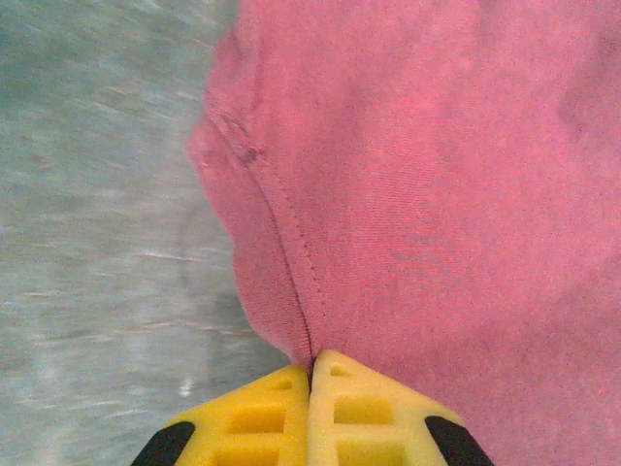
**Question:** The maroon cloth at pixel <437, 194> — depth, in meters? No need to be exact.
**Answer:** Around 0.13 meters.

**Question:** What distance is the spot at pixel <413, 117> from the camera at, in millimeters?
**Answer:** 127 millimeters or so.

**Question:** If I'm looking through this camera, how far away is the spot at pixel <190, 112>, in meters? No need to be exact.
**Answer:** That's 0.12 meters.

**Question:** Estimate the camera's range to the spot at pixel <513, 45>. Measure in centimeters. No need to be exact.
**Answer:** About 13 centimeters from the camera.

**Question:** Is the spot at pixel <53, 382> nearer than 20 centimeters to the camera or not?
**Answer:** Yep.

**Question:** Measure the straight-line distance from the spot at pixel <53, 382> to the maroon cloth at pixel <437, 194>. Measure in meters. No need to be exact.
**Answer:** roughly 0.14 meters

